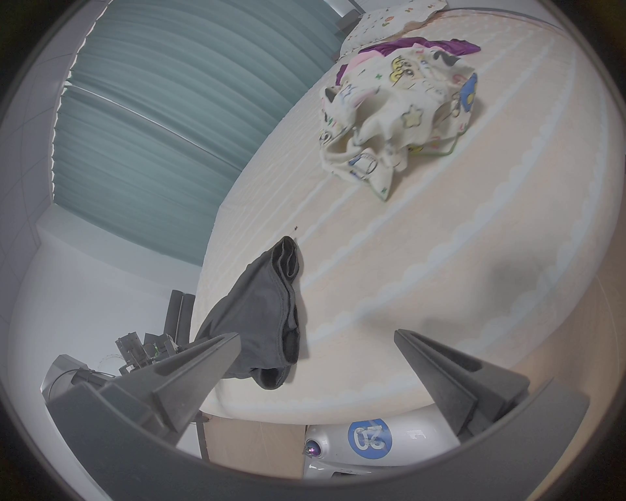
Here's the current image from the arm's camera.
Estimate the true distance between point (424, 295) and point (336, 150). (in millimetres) The distance is about 183 mm.
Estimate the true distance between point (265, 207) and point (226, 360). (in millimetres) The distance is about 442 mm.
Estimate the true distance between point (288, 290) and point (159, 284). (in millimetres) The distance is about 2432 mm.
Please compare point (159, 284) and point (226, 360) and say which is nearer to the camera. Point (226, 360) is closest.
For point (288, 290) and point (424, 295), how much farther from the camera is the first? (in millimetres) 108 mm.
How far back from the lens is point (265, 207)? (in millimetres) Point (265, 207) sits about 466 mm away.
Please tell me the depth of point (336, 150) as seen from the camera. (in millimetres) 185 mm or so.
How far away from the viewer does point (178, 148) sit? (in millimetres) Roughly 1156 mm.
